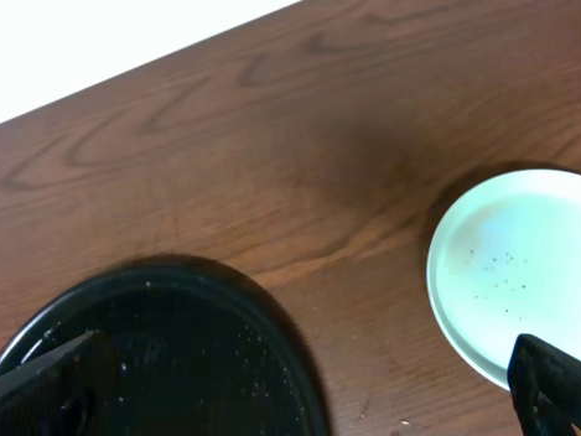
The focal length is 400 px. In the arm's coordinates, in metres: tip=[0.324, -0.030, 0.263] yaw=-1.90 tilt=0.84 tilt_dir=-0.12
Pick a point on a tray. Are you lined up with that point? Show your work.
Tray: pixel (162, 361)
Where the gripper would land if lowered straight down: (377, 382)
Gap right in the picture ≈ -0.199 m
Gap up in the picture ≈ 0.017 m
Picture right, in the arm's axes = (cos(yaw), sin(yaw)) = (cos(-1.90), sin(-1.90)) = (-0.323, -0.946)
Picture up, in the arm's axes = (-sin(yaw), cos(yaw)) = (0.946, -0.323)
Move = gap right × picture right + gap up × picture up = -0.199 × (-0.323, -0.946) + 0.017 × (0.946, -0.323) = (0.080, 0.183) m
New position = tip + move = (0.324, -0.030) + (0.080, 0.183) = (0.404, 0.153) m
Length of the move = √(0.080² + 0.183²) = 0.200 m
Lined up (within 0.02 m)? 0.200 ≥ 0.02, so no
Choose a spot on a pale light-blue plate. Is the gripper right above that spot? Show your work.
Pale light-blue plate: pixel (558, 273)
Where the gripper would land if lowered straight down: (377, 382)
Gap right in the picture ≈ 0.157 m
Gap up in the picture ≈ 0.086 m
Picture right, in the arm's axes = (cos(yaw), sin(yaw)) = (cos(-1.90), sin(-1.90)) = (-0.323, -0.946)
Picture up, in the arm's axes = (-sin(yaw), cos(yaw)) = (0.946, -0.323)
Move = gap right × picture right + gap up × picture up = 0.157 × (-0.323, -0.946) + 0.086 × (0.946, -0.323) = (0.031, -0.176) m
New position = tip + move = (0.324, -0.030) + (0.031, -0.176) = (0.355, -0.206) m
Length of the move = √(0.031² + (-0.176)²) = 0.179 m
Lined up (within 0.02 m)? 0.179 ≥ 0.02, so no
